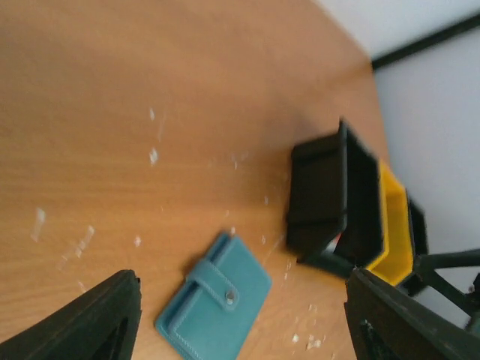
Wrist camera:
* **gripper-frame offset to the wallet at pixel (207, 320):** 2.6 cm left, then 12.6 cm down, then 9.2 cm forward.
